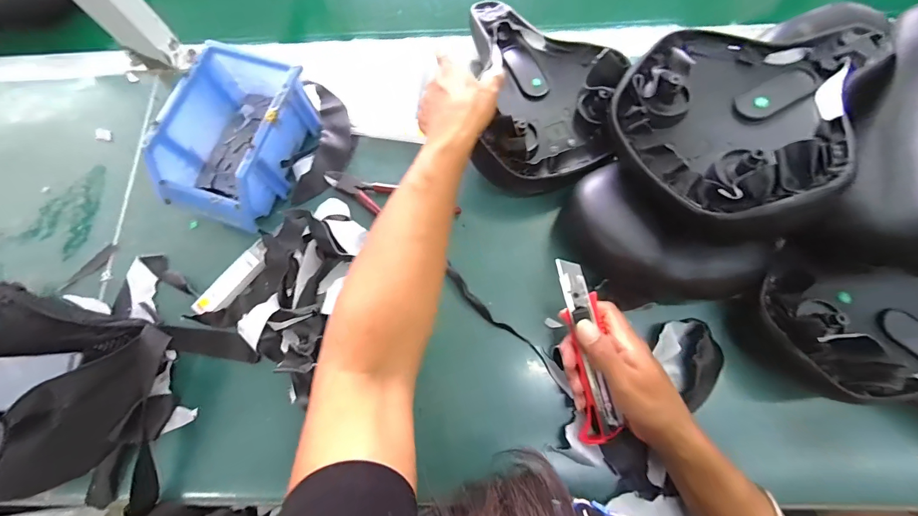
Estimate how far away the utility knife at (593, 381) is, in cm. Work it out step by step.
Edge pixels: (577, 263), (603, 444)
True size across the view ≈ 16.1 cm
Size in the image = √((603 − 577)² + (444 − 263)²) = 183 px
Focal length ≈ 390 px
Distance from the camera = focal length × true size ÷ size in the image = 390 × 16.1 ÷ 183 = 34.3 cm
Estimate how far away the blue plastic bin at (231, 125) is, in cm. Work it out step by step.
Edge pixels: (274, 61), (195, 213)
True size across the view ≈ 18.7 cm
Size in the image = √((274 − 195)² + (213 − 61)²) = 171 px
Distance from the camera = focal length × true size ÷ size in the image = 390 × 18.7 ÷ 171 = 42.6 cm
